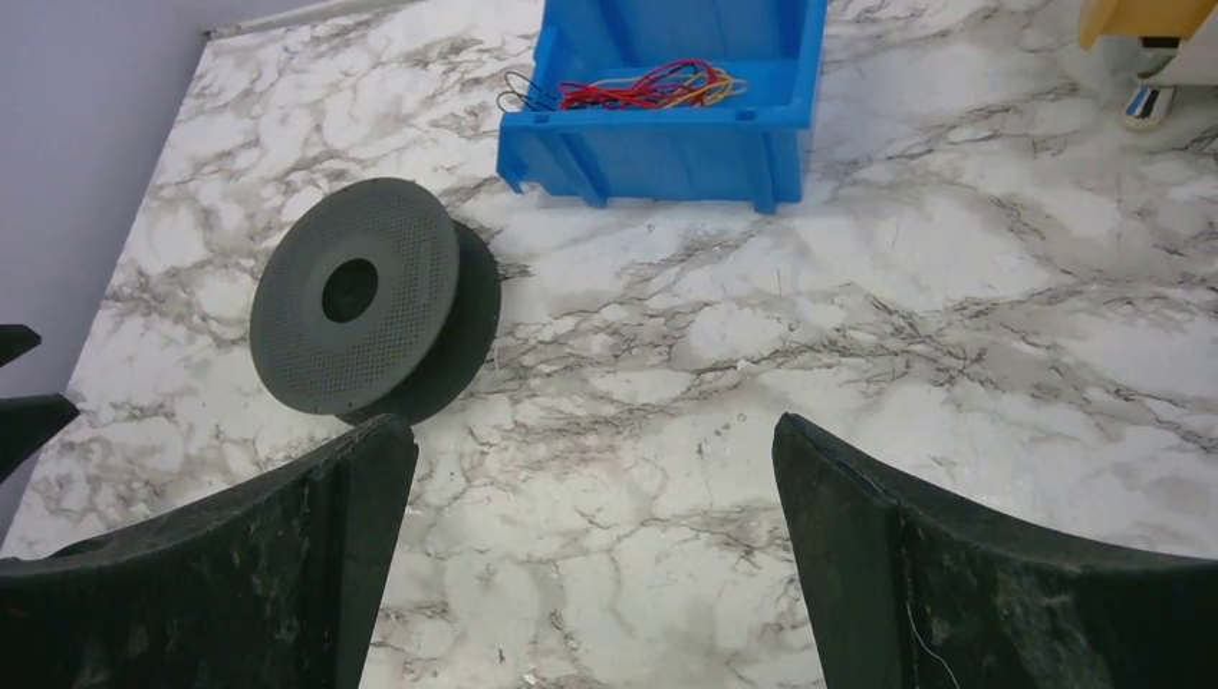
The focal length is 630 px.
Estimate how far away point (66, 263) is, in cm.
70.9
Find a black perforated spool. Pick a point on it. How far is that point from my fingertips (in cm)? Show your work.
Where the fingertips would meet: at (590, 427), depth: about 14.9 cm
Black perforated spool: at (374, 266), depth: about 50.1 cm
Forward = object depth - fingertip depth = 50.1 - 14.9 = 35.2 cm
Right of the fingertips: about -18.7 cm
Down from the fingertips: about -8.5 cm
Straight-line distance = sqrt(forward^2 + right^2 + down^2) = sqrt(35.2^2 + (-18.7)^2 + (-8.5)^2) = 40.8 cm
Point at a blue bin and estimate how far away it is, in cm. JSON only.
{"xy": [721, 151], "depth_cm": 40.6}
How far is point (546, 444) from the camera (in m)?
0.46
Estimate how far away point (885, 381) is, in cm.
39.6
